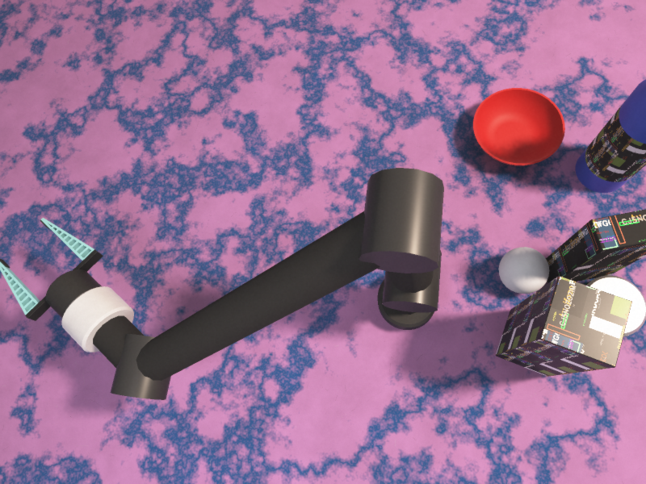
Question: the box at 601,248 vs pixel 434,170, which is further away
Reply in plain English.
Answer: As for the box at 601,248 and pixel 434,170, the farther away is pixel 434,170.

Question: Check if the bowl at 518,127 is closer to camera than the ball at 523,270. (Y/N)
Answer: N

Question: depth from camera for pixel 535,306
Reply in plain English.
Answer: From the viewpoint of this photo, pixel 535,306 is 56.7 cm away.

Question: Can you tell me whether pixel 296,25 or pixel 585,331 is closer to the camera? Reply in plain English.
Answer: Out of pixel 296,25 and pixel 585,331, closest to the camera is pixel 585,331.

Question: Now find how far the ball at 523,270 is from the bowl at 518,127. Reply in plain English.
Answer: The segment joining the bowl at 518,127 and the ball at 523,270 has a length of 26.6 cm.

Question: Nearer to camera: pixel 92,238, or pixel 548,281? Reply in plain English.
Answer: Of pixel 92,238 and pixel 548,281, the lower depth value goes to pixel 548,281.

